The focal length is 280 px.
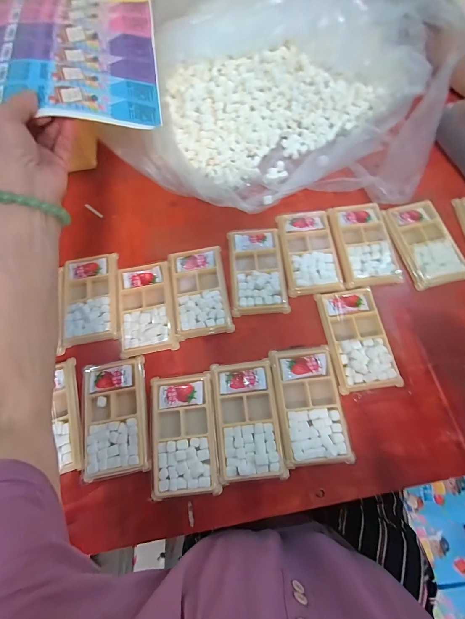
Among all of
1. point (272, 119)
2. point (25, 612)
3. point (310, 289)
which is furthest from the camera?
point (272, 119)

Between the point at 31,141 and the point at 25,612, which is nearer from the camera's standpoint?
the point at 25,612

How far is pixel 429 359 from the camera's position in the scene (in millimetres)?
365

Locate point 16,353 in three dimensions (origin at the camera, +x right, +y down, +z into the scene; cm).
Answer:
(-17.0, 3.5, 22.0)

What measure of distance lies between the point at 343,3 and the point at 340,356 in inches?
20.40

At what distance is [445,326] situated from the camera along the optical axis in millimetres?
393

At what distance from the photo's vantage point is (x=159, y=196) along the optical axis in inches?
19.00

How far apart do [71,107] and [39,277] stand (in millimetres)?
191

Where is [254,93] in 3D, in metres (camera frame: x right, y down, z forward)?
(0.036, -0.364, 0.468)

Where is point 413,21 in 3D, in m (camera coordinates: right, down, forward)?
(0.290, -0.462, 0.446)

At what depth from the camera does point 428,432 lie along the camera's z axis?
33.1cm

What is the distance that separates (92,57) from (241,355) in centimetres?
41.8

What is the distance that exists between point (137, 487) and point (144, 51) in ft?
1.795

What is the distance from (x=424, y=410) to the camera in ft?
1.116

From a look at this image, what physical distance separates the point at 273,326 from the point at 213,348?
0.090 metres

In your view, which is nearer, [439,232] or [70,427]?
[70,427]

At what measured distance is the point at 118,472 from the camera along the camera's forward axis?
1.082 ft

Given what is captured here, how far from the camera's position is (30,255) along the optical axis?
24.8 cm

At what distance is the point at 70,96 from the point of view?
0.987ft

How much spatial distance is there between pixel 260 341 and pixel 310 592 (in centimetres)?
25.9

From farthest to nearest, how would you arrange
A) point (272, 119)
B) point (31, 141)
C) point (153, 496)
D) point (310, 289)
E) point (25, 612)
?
point (272, 119), point (310, 289), point (153, 496), point (31, 141), point (25, 612)

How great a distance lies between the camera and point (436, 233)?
0.412 metres

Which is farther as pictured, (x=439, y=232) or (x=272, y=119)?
(x=272, y=119)
